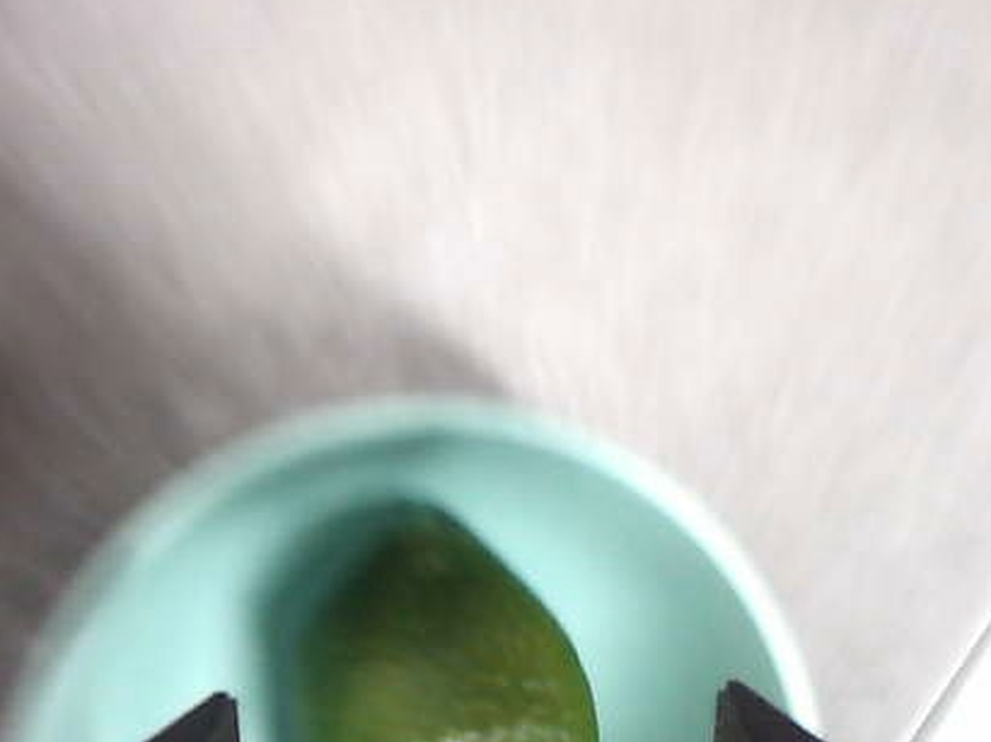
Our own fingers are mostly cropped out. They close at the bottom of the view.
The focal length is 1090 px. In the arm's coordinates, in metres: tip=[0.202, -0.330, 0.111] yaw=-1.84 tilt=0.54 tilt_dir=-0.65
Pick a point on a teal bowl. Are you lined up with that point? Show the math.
Teal bowl: at (661, 600)
Where the gripper would land: (426, 690)
Gap right in the image: about 0.043 m
Gap up in the image: about 0.013 m
Image right, in the arm's axes = (cos(yaw), sin(yaw)) = (cos(-1.84), sin(-1.84)) = (-0.266, -0.964)
Image up, in the arm's axes = (-sin(yaw), cos(yaw)) = (0.964, -0.266)
Move = gap right * image right + gap up * image up = 0.043 * (-0.266, -0.964) + 0.013 * (0.964, -0.266) = (0.001, -0.045) m
Goal = tip + move = (0.202, -0.330) + (0.001, -0.045) = (0.203, -0.375) m
Length of the move = sqrt(0.001^2 + (-0.045)^2) = 0.045 m
Lined up (within 0.02 m)? 0.045 >= 0.02, so no
